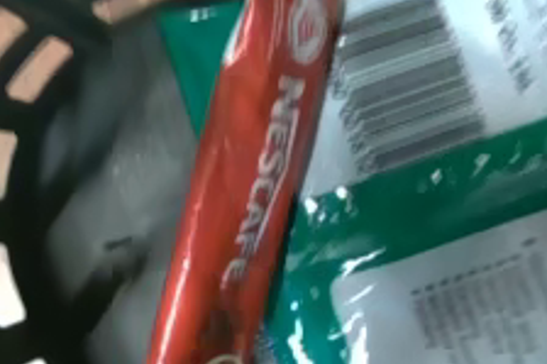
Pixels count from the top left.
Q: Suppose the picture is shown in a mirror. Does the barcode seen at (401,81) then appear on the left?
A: Yes
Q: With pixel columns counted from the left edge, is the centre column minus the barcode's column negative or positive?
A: Negative
